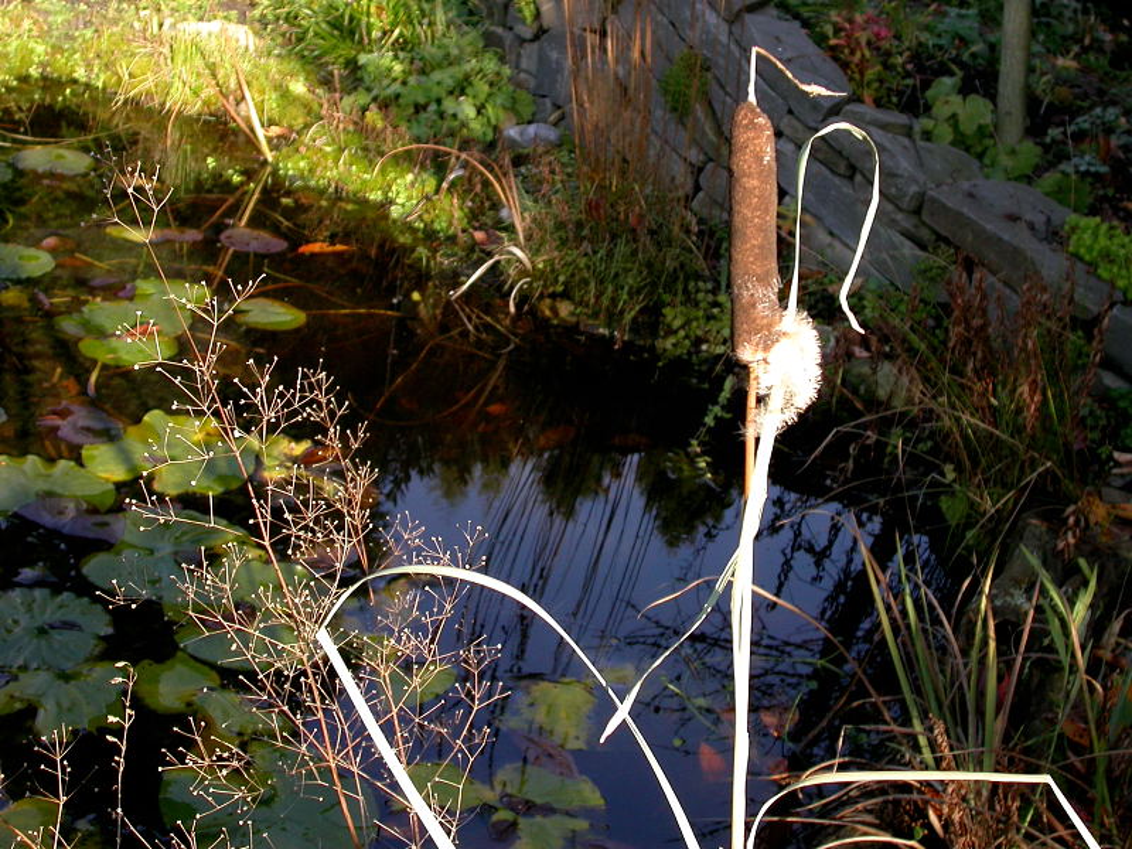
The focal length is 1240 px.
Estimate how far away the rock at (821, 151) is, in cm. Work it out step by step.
Opposite edges: (778, 123), (853, 170)
Actual size ≈ 32.0 cm
Apparent size = √((853 − 778)² + (170 − 123)²) = 89 px
Depth = focal length × actual size ÷ apparent size = 1240 × 32.0 ÷ 89 = 445.8 cm
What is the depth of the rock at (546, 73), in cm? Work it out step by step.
Opposite edges: (558, 31), (559, 105)
Actual size ≈ 32.8 cm
Apparent size = √((559 − 558)² + (105 − 31)²) = 74 px
Depth = focal length × actual size ÷ apparent size = 1240 × 32.8 ÷ 74 = 549.6 cm
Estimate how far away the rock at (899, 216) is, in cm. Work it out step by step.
Opposite edges: (852, 180), (935, 242)
Actual size ≈ 34.9 cm
Apparent size = √((935 − 852)² + (242 − 180)²) = 104 px
Depth = focal length × actual size ÷ apparent size = 1240 × 34.9 ÷ 104 = 416.1 cm
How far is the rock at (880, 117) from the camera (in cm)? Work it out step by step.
Opposite edges: (840, 109), (913, 129)
Actual size ≈ 26.1 cm
Apparent size = √((913 − 840)² + (129 − 109)²) = 76 px
Depth = focal length × actual size ÷ apparent size = 1240 × 26.1 ÷ 76 = 425.8 cm
